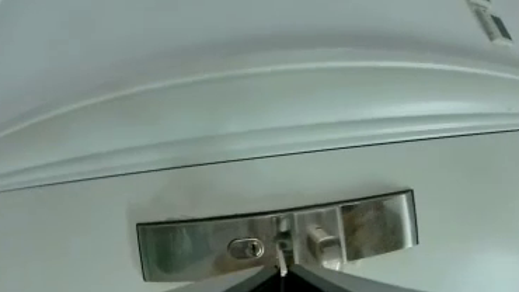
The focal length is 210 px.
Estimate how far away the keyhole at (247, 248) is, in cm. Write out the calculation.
Physical size ≈ 3.9 cm
Edge pixels: (227, 250), (264, 247)
Size in the image = sqrt((264 - 227)^2 + (250 - 247)^2) = 37 px
Depth = focal length * physical size / size in the image = 210 * 3.9 / 37 = 22.1 cm
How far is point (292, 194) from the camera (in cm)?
22.7
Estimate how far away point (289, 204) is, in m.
0.225
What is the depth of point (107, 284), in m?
0.205
